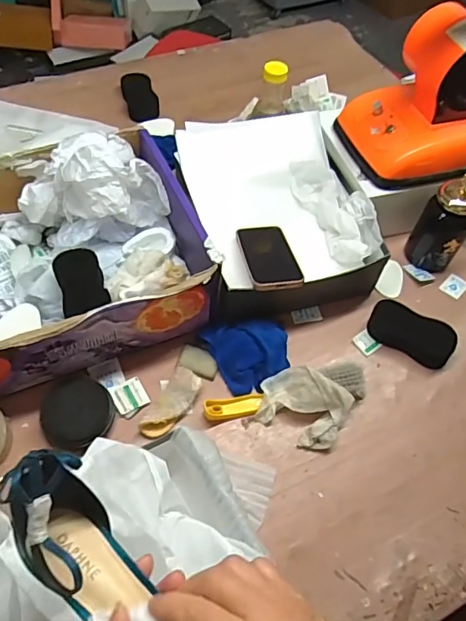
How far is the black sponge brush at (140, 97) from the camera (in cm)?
107.8
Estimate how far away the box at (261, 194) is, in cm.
83.3
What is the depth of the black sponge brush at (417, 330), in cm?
77.6
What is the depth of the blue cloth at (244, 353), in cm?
74.1
